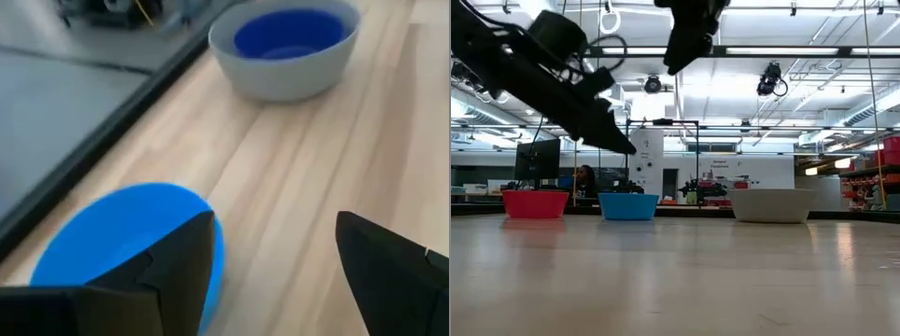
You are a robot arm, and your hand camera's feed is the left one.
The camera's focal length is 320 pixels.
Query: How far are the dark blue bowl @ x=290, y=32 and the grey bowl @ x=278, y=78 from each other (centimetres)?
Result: 10.4
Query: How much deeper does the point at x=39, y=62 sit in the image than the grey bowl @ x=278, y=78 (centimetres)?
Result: 239.5
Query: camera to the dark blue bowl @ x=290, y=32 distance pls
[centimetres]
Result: 36.8
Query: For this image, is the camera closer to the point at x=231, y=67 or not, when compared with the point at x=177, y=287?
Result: No.
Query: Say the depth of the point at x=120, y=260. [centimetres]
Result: 23.9
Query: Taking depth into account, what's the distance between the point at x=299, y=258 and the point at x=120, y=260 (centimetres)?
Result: 13.2
